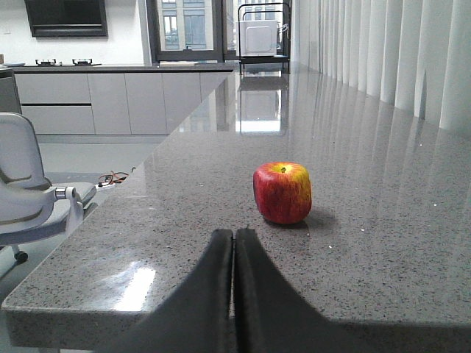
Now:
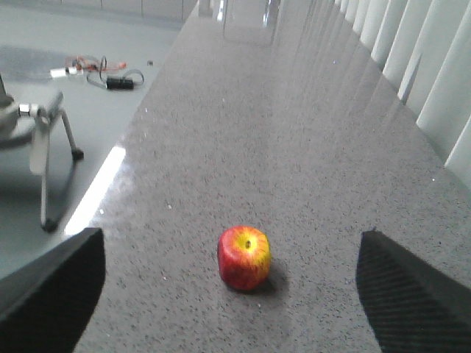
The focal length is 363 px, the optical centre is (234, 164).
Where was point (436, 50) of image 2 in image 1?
[437, 58]
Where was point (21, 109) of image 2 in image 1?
[58, 190]
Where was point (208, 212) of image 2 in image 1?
[241, 185]
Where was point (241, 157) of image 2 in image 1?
[268, 156]
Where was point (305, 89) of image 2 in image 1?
[322, 119]
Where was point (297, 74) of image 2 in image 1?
[312, 113]
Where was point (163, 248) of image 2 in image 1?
[199, 207]
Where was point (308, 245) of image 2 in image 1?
[352, 197]
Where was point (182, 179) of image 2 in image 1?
[213, 170]
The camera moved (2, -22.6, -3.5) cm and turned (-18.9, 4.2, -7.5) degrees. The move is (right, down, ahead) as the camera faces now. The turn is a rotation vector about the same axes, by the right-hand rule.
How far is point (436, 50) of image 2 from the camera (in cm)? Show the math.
Match in image 1: (437, 58)
Lens distortion: small
With the camera's turn undone = (437, 58) rotated by (18.9, -4.2, 7.5) degrees = (453, -52)
Shift in y = -52 − 50 = -102 px
Pixels from centre = -52 − 164 = -216 px
Depth = (focal length × move down − pixels from centre × move ahead) ÷ shift = (363 × (-22.6) − (-216) × (-3.5)) ÷ (-102) = (-8203.8 − 756) ÷ (-102) = -8959.8 ÷ (-102) = 87.8 cm
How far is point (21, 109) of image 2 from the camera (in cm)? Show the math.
Match in image 1: (58, 190)
Lens distortion: small
With the camera's turn undone = (58, 190) rotated by (18.9, -4.2, 7.5) degrees = (21, 39)
Shift in y = 39 − 109 = -70 px
Pixels from centre = 39 − 164 = -125 px
Depth = (focal length × move down − pixels from centre × move ahead) ÷ shift = (363 × (-22.6) − (-125) × (-3.5)) ÷ (-70) = (-8203.8 − 437.5) ÷ (-70) = -8641.3 ÷ (-70) = 123.4 cm
